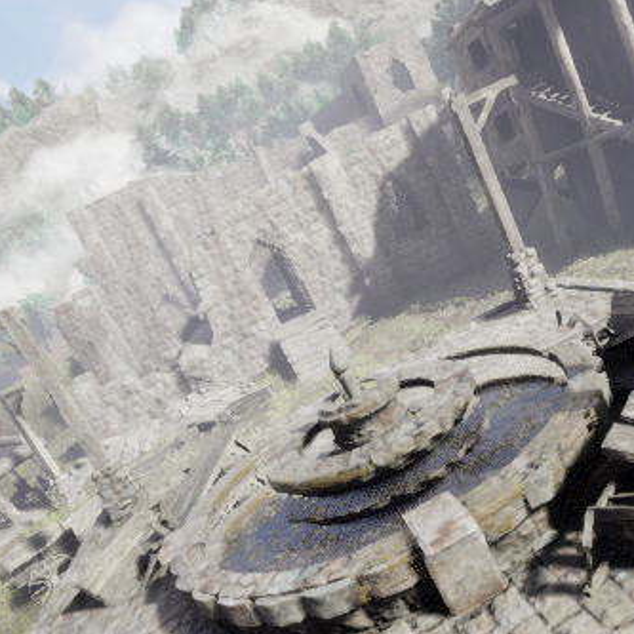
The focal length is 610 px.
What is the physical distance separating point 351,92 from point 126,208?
2282 centimetres

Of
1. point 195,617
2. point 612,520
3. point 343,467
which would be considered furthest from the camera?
point 195,617

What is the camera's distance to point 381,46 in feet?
171

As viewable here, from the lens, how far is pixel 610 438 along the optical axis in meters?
5.13

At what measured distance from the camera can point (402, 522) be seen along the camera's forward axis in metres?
6.24

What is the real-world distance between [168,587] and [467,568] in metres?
5.28

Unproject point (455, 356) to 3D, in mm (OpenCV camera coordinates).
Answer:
(2419, 705, 10252)

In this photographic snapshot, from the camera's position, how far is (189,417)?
2430cm

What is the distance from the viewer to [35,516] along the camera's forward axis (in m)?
23.2

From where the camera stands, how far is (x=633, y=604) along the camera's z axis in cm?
438

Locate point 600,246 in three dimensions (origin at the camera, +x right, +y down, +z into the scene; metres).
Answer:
(10.85, -2.65, 22.46)

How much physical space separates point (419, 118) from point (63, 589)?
23846 millimetres

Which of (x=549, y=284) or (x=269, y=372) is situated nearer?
(x=549, y=284)

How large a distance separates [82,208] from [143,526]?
3975 centimetres

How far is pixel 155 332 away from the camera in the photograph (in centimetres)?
3789

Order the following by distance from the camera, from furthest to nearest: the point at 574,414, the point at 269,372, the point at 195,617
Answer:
the point at 269,372 > the point at 195,617 > the point at 574,414

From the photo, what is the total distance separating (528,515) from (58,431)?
34565mm

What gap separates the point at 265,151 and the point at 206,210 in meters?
12.0

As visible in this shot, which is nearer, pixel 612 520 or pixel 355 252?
pixel 612 520

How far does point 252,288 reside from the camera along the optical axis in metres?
28.2

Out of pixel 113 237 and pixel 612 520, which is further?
pixel 113 237

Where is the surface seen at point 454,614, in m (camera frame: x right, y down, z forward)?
(1.25, 2.70, 5.25)

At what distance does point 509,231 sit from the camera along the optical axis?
43.6 feet
